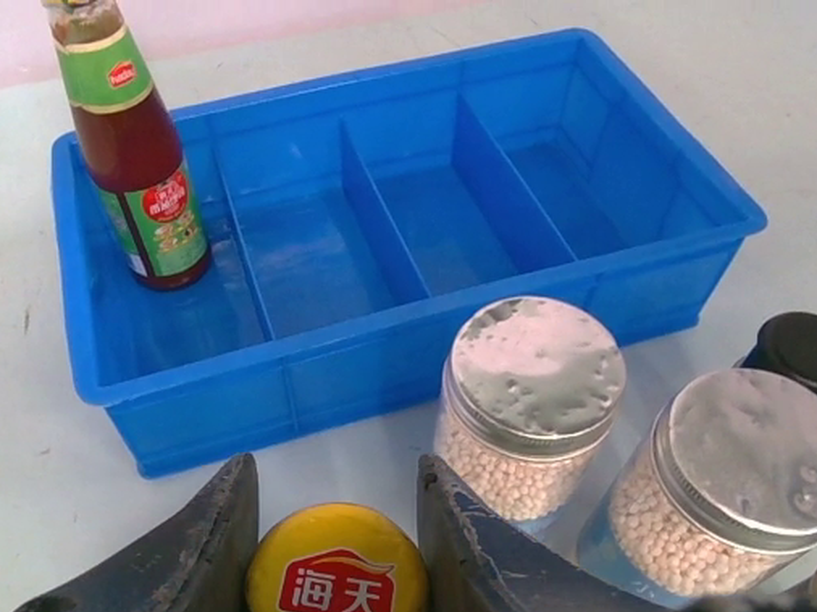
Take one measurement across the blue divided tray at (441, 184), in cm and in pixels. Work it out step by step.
True size ≈ 34.8 cm
Edges: (66, 315), (719, 165)
Size in pixels = √((719 - 66)² + (315 - 165)²) = 670 px
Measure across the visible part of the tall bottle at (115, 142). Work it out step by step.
True size ≈ 4.8 cm
Edges: (83, 155), (170, 121)
Size in pixels = √((170 - 83)² + (155 - 121)²) = 93 px
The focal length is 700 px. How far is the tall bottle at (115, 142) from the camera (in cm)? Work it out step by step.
Depth = focal length × true size / size in pixels = 700 × 4.8 / 93 = 36.1 cm
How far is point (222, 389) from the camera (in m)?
0.324
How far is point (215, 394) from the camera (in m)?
0.326
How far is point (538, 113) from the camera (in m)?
0.485
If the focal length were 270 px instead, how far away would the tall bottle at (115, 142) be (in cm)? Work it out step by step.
Depth = focal length × true size / size in pixels = 270 × 4.8 / 93 = 13.9 cm
